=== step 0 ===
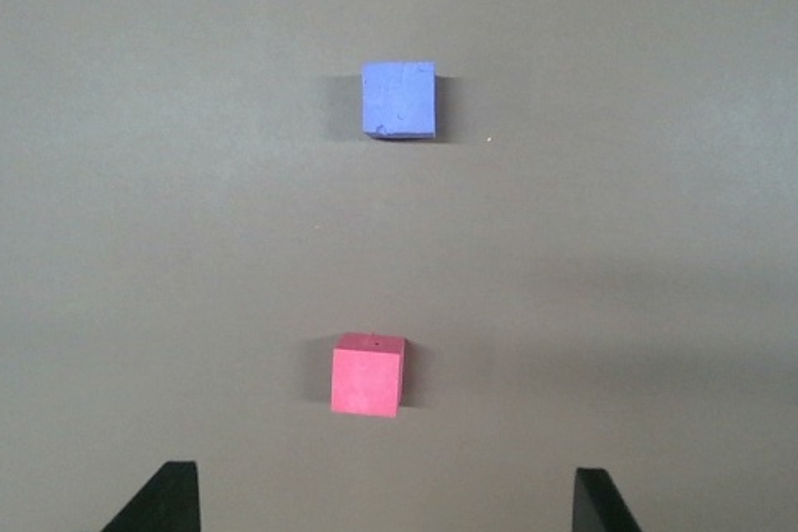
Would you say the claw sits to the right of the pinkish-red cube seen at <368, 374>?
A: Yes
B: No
A

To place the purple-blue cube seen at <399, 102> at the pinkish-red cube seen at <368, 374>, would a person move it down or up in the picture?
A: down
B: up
A

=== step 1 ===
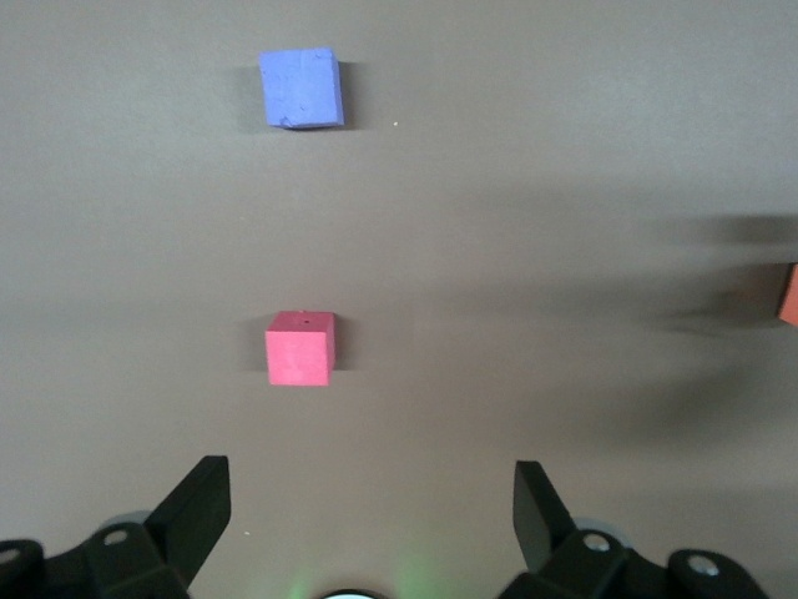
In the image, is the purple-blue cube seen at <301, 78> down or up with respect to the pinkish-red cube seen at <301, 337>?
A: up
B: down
A

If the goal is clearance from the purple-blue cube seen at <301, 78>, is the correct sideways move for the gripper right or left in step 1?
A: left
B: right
B

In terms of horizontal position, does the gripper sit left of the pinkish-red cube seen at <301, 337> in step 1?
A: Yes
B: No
B

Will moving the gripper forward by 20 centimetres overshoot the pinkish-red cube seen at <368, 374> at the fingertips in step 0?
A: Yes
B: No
B

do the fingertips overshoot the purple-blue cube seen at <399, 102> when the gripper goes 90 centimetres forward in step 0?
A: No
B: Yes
B

